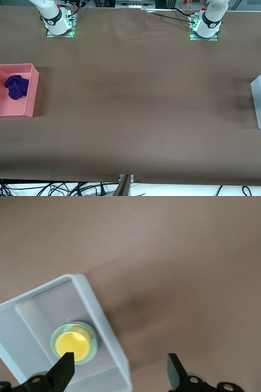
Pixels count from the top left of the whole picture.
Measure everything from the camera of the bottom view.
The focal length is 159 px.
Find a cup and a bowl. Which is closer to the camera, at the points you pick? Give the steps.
Cup: pixel (72, 345), depth: about 37.7 cm
Bowl: pixel (94, 342), depth: about 41.9 cm
Depths: 37.7 < 41.9
Closer to the camera: cup
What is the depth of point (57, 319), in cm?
44.8
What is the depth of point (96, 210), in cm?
37.5
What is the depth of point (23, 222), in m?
0.381
